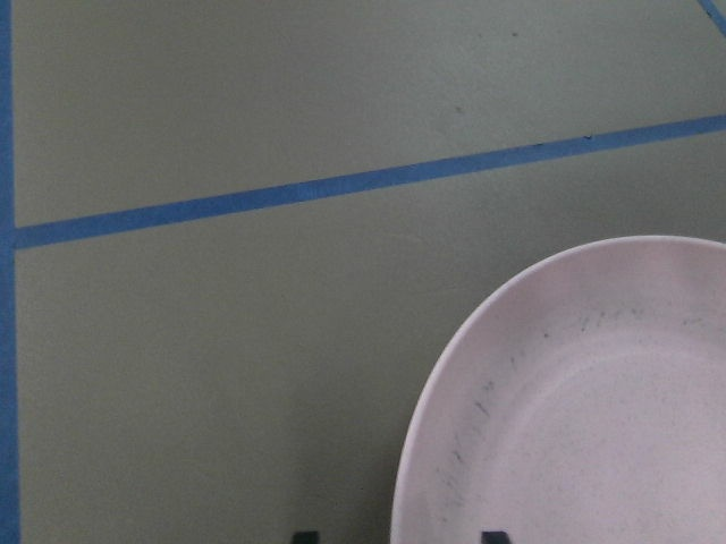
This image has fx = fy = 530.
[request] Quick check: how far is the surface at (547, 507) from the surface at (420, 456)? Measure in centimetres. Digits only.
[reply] 5.7
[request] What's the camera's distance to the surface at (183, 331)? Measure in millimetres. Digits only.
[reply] 198
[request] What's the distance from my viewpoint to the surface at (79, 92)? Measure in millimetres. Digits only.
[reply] 239
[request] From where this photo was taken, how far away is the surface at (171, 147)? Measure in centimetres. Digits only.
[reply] 23.3
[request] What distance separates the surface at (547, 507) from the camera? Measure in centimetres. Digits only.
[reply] 18.9
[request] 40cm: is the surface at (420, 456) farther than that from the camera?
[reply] No
